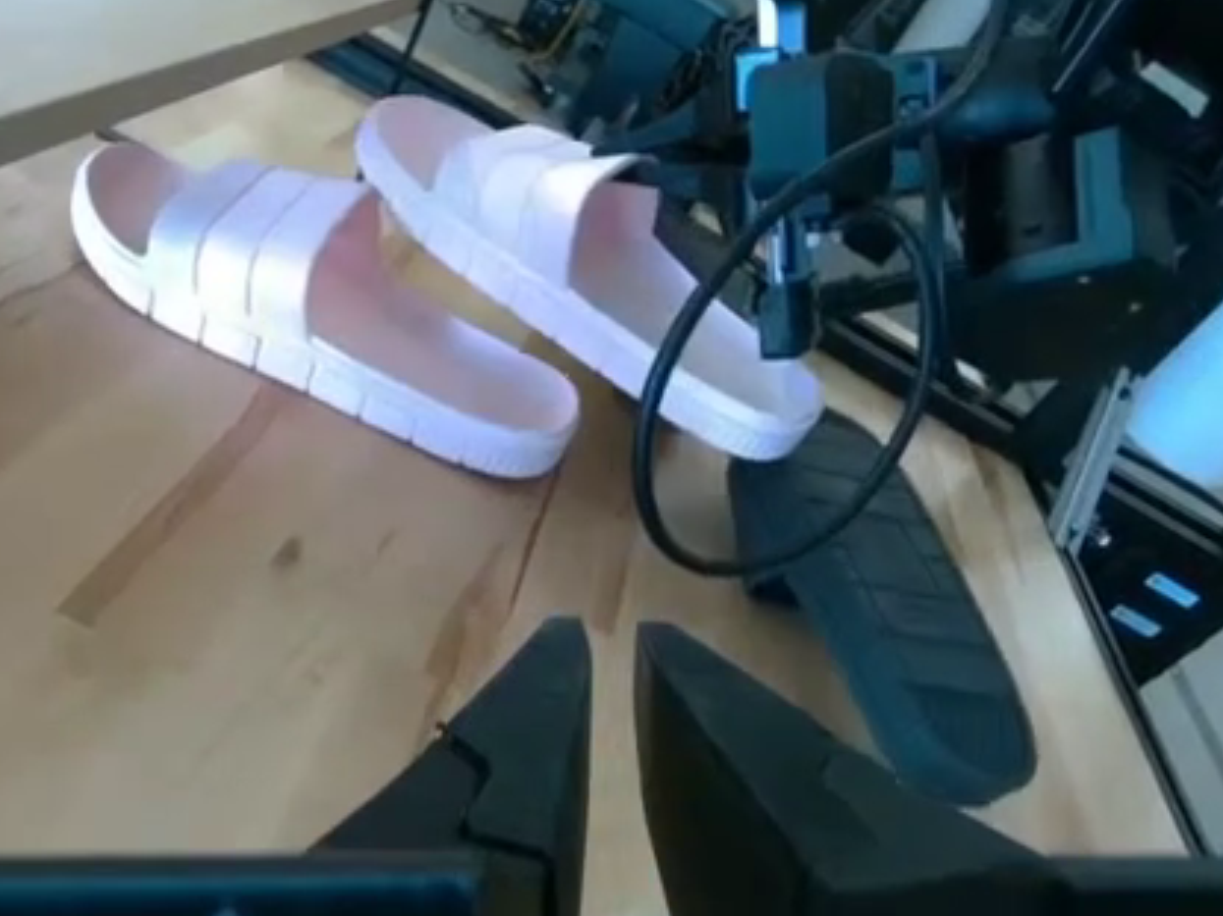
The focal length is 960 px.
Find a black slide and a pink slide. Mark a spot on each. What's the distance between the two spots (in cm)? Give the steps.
Black slide: pixel (882, 596), depth ≈ 40.3 cm
Pink slide: pixel (234, 248), depth ≈ 38.5 cm
Gap in the image plane ≈ 30.4 cm
Depth gap = 40.3 − 38.5 = 1.8 cm
Total distance = √(gap in the image plane² + depth gap²) = √(30.4² + 1.8²) = 30.5 cm
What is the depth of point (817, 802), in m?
0.065
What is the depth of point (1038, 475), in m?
0.748
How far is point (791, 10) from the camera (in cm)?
37.2
